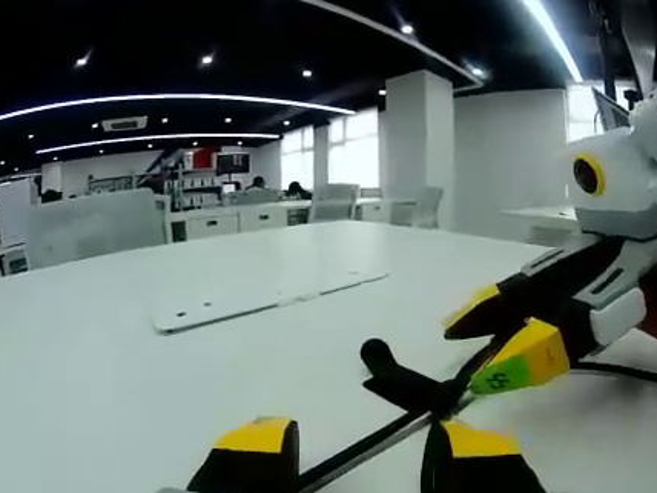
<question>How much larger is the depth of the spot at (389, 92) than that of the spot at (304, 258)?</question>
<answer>377 cm.</answer>
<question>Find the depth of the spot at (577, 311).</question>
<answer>11 cm.</answer>
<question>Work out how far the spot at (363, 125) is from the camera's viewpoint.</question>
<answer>558 cm.</answer>
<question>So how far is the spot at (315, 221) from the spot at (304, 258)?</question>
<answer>201 cm.</answer>
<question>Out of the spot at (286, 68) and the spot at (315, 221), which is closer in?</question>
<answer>The spot at (315, 221).</answer>
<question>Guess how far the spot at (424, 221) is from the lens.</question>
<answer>342 cm.</answer>
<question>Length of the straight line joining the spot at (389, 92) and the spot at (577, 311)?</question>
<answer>483 cm.</answer>
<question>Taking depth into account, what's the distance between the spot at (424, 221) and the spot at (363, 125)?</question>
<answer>293 cm.</answer>
